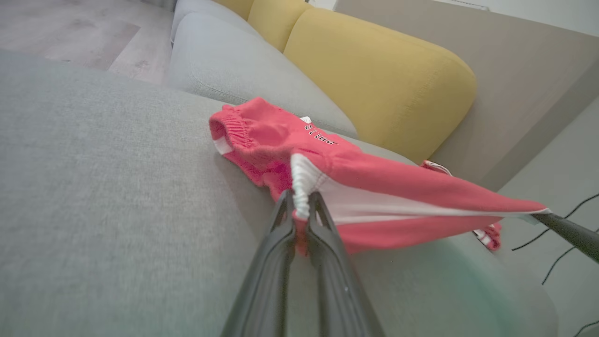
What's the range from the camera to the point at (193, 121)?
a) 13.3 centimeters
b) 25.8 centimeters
b)
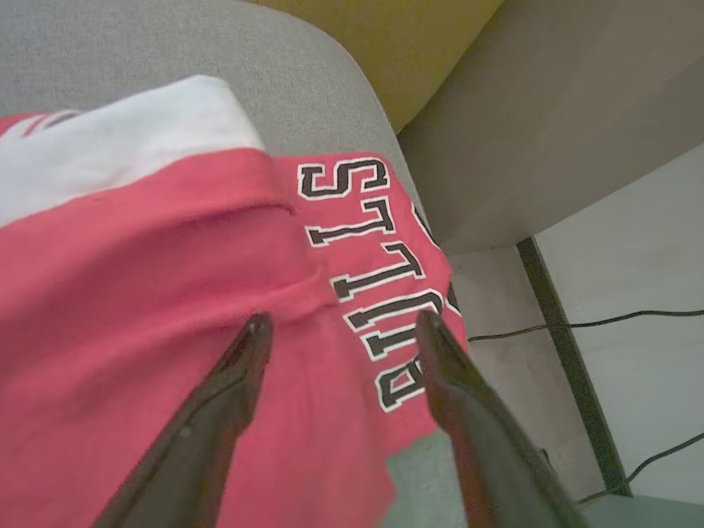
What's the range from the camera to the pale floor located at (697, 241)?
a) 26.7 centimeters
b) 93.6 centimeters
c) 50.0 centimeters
c)
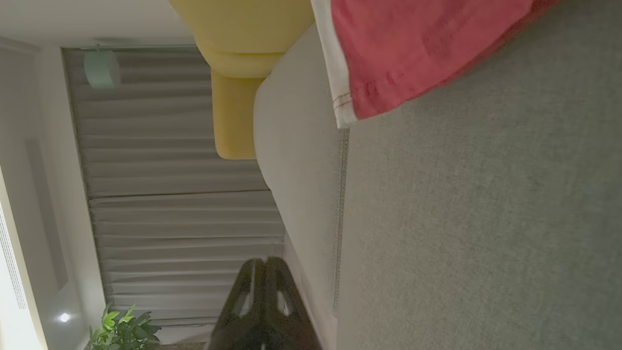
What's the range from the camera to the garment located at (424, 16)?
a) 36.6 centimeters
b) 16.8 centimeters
b)
